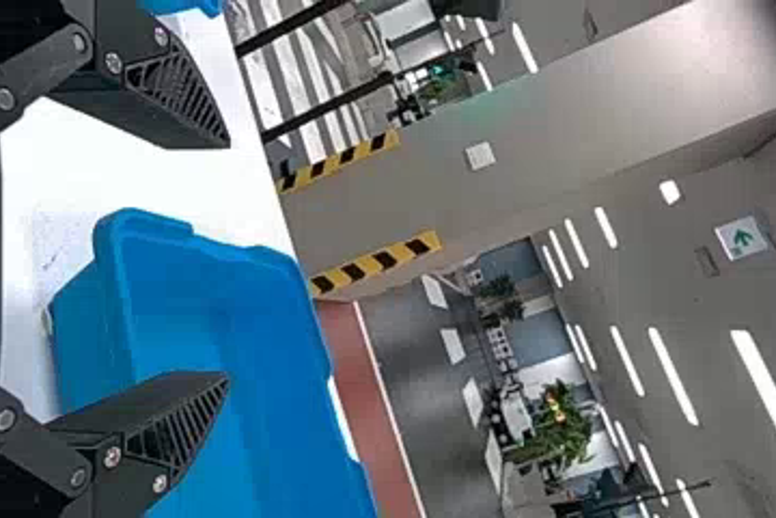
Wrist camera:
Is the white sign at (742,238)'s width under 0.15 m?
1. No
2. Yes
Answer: 1
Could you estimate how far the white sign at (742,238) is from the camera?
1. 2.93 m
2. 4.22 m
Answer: 1
